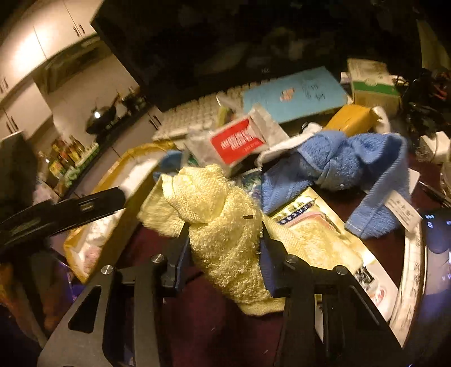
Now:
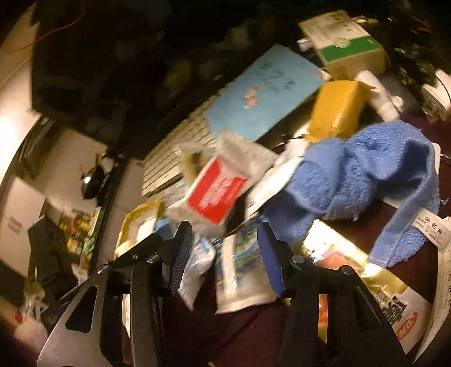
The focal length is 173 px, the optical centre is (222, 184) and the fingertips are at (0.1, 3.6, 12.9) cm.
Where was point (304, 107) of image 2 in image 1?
[325, 117]
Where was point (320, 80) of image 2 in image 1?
[344, 102]
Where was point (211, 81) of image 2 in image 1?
[258, 71]
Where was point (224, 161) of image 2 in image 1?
[252, 123]
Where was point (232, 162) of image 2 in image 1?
[257, 127]
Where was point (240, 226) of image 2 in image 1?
[242, 175]
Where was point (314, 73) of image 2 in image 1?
[342, 96]
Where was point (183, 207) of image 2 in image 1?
[205, 141]
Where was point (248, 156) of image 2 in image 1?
[269, 130]
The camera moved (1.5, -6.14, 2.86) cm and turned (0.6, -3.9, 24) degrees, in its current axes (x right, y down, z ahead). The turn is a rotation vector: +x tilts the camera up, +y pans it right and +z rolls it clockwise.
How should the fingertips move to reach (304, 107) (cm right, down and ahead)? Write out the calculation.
Same point in image 1: (325, 117)
Lens distortion: too large to triangulate
Estimated depth ≈ 16.9 cm
Right of the camera ≈ 9.4 cm
Down from the camera ≈ -8.8 cm
From the fingertips = (right, down, depth) − fingertips = (9.4, -8.8, 16.9) − (0.1, 3.6, 12.9) = (9.3, -12.4, 4.0) cm
Between the fingers? no
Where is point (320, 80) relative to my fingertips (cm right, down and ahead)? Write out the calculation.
Same point in image 1: (344, 102)
Lens distortion: too large to triangulate
Estimated depth ≈ 13.6 cm
Right of the camera ≈ 10.3 cm
Down from the camera ≈ -10.9 cm
From the fingertips = (right, down, depth) − fingertips = (10.3, -10.9, 13.6) − (0.1, 3.6, 12.9) = (10.2, -14.5, 0.7) cm
Between the fingers? no
